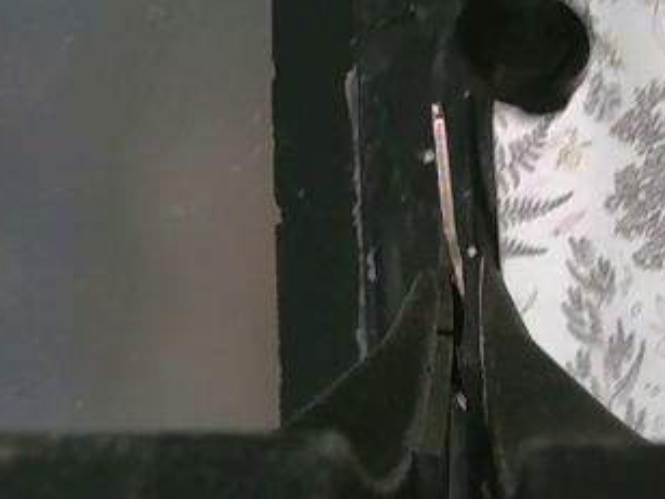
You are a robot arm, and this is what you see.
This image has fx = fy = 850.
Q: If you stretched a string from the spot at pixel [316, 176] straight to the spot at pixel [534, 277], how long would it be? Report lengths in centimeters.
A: It comes to 13.5 centimeters.
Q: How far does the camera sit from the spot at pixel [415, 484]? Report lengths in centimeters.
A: The camera is 4.9 centimeters from the spot at pixel [415, 484].
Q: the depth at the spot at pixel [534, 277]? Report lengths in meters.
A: Its depth is about 0.375 meters.
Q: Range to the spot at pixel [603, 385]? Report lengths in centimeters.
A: Maybe 35.5 centimeters.
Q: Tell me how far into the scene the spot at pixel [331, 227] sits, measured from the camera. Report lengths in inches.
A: 17.5 inches.
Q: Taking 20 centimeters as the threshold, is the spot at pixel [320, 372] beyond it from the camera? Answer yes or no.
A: yes
